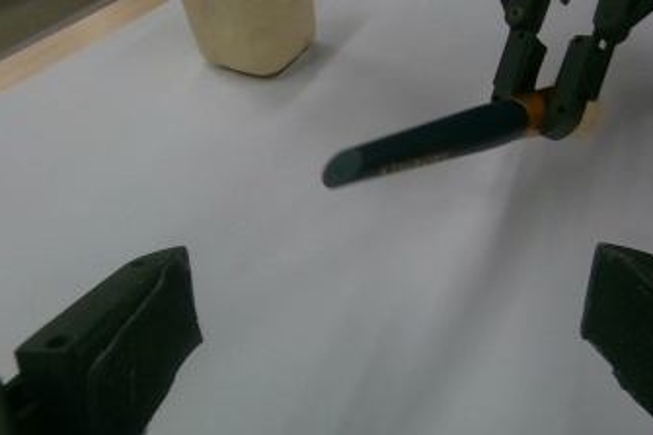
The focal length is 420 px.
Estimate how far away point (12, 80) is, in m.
0.363
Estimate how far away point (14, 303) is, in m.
0.219
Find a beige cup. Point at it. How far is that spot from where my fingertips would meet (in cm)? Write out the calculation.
Where the fingertips would meet: pixel (383, 262), depth ≈ 11.4 cm
Beige cup: pixel (254, 34), depth ≈ 30.7 cm
Forward = object depth − fingertip depth = 30.7 − 11.4 = 19.3 cm
Right of the fingertips ≈ -7.7 cm
Down from the fingertips ≈ -15.3 cm
Straight-line distance = √(forward² + right² + down²) = √(19.3² + (-7.7)² + (-15.3)²) = 25.8 cm
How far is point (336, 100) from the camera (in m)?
0.320
